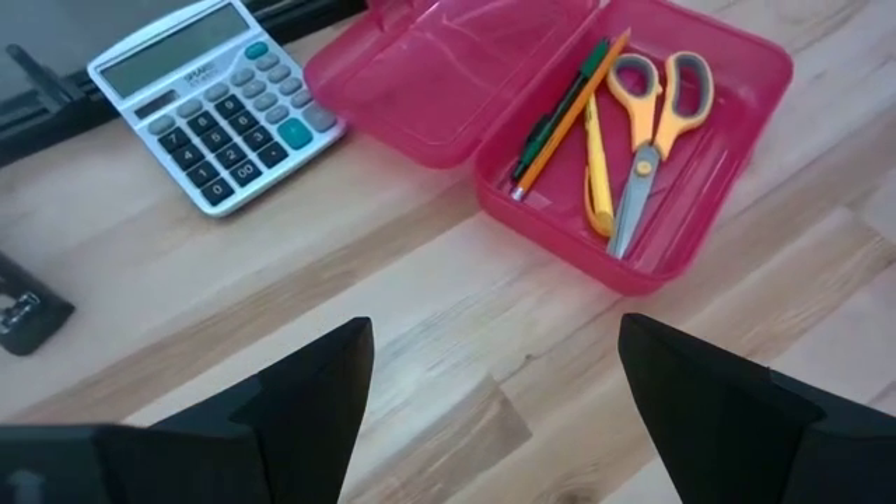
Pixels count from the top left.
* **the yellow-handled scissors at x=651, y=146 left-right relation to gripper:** Right.
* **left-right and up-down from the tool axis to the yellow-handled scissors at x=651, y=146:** Right: 127 mm, up: 20 mm.
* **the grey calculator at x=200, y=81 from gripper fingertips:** 321 mm.
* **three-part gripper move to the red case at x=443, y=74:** Left: 18 mm, up: 68 mm, forward: 274 mm.
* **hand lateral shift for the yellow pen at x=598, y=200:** Right: 81 mm.
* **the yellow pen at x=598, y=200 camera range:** 286 mm.
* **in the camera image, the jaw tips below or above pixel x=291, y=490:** Above.
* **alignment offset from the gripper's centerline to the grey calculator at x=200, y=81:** Left: 192 mm, up: 63 mm.
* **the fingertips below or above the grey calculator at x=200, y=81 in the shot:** Below.
